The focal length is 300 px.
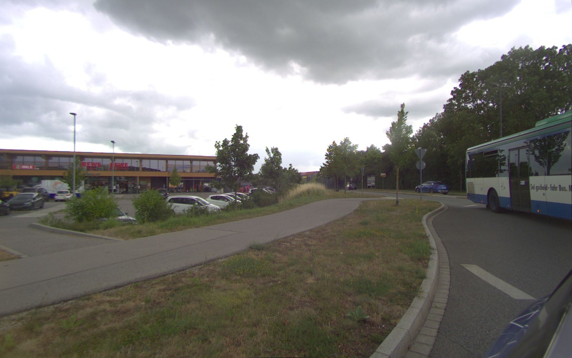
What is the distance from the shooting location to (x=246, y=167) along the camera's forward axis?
61.6 ft

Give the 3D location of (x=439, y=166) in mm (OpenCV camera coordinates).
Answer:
(24361, -1381, 45678)

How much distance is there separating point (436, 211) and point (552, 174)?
14.1ft

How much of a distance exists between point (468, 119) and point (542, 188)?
106 ft

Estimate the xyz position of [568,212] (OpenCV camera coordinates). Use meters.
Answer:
(7.83, 0.98, 8.09)

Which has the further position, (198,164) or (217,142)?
(198,164)

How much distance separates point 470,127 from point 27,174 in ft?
223

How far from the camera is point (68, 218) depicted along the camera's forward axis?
1173 cm

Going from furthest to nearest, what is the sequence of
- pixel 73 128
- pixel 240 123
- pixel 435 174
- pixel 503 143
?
pixel 435 174
pixel 73 128
pixel 240 123
pixel 503 143

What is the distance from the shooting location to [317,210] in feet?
43.0

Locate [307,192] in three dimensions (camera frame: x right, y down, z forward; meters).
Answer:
(2.19, 1.46, 25.89)

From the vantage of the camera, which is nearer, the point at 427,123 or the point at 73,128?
the point at 73,128

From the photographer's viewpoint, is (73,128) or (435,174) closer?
(73,128)

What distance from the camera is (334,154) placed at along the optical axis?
34192 mm

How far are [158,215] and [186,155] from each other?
192ft

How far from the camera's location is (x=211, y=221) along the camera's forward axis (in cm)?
987

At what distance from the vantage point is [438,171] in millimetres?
45740

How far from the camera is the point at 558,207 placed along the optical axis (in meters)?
8.46

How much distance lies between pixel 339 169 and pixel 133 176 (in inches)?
1759

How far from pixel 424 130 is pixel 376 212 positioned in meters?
51.5

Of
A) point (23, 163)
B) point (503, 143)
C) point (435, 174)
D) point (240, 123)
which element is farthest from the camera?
point (23, 163)

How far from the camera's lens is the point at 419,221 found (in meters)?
9.19

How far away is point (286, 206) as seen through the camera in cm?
1524
